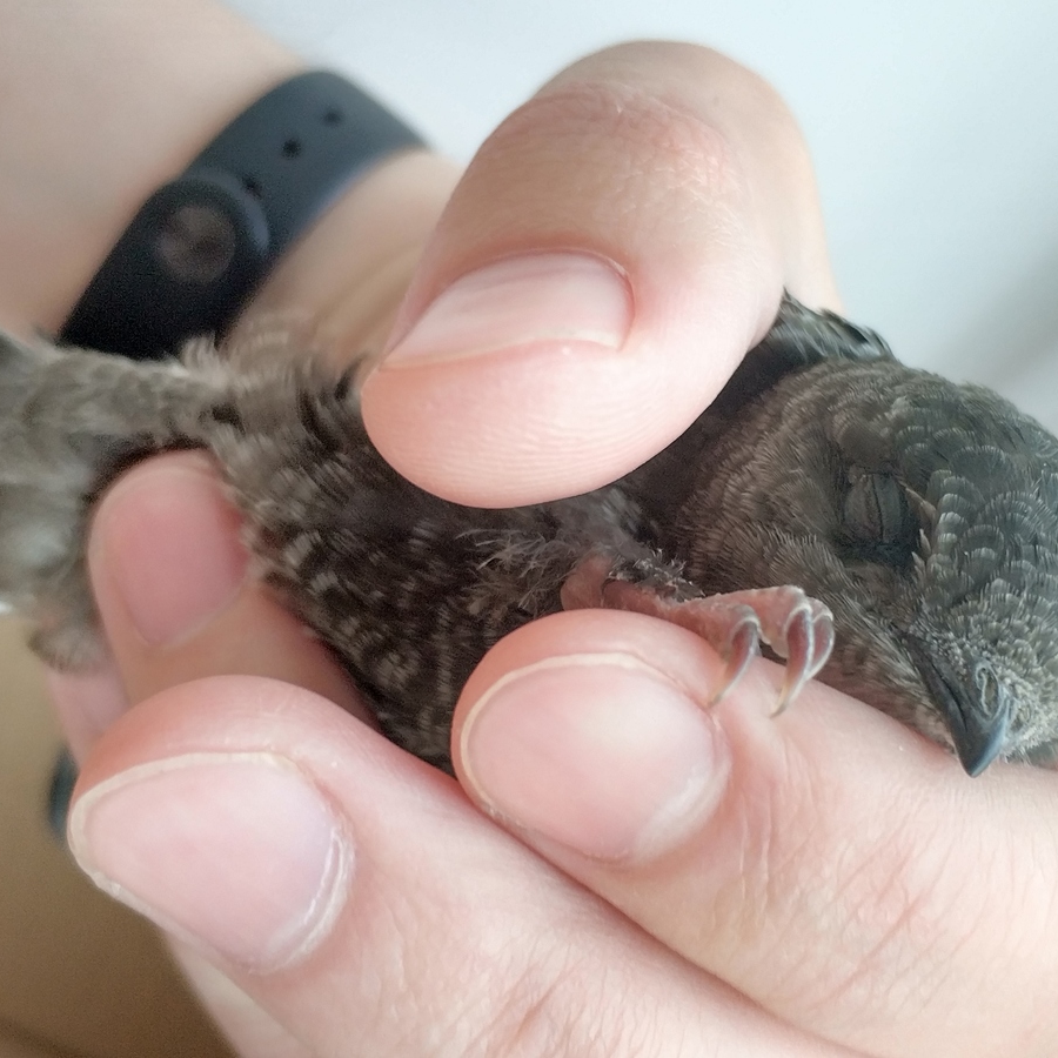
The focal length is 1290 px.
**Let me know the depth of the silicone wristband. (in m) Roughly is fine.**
About 0.08 m.

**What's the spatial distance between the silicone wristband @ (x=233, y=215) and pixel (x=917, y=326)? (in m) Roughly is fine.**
Around 0.06 m, point to point.

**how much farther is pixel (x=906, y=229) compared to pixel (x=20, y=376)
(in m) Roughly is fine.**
0.03 m behind.

